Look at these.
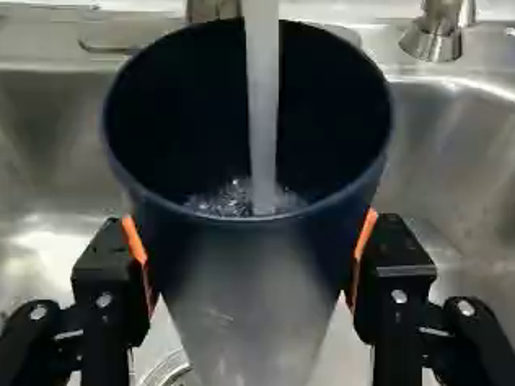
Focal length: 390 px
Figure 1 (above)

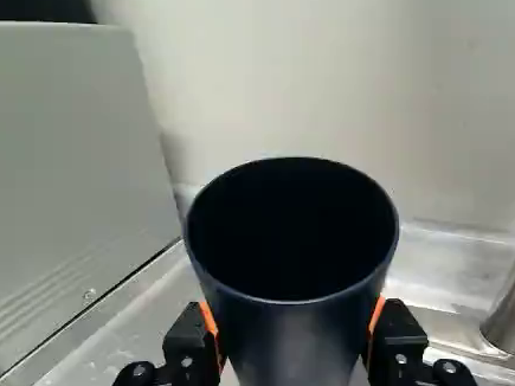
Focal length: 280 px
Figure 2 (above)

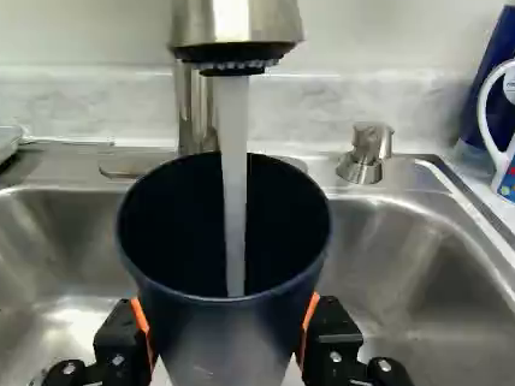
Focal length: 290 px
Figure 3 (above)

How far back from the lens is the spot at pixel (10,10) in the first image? 382 millimetres
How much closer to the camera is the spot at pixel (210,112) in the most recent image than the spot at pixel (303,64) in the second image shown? 77 millimetres
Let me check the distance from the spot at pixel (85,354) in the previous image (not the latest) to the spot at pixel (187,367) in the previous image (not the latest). 292 millimetres
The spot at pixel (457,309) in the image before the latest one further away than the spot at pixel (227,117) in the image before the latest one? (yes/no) No
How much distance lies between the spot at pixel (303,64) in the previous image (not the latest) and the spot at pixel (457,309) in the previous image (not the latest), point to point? 377 millimetres
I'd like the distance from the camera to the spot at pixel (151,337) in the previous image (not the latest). 337 millimetres
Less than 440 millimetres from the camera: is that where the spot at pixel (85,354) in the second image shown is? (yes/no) Yes
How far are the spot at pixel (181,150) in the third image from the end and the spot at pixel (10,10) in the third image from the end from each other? 378 millimetres
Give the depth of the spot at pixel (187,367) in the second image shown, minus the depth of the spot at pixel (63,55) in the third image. -275 millimetres
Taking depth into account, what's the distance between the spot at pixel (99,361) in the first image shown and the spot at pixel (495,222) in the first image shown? 351 millimetres
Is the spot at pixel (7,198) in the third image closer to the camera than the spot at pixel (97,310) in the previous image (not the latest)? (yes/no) Yes
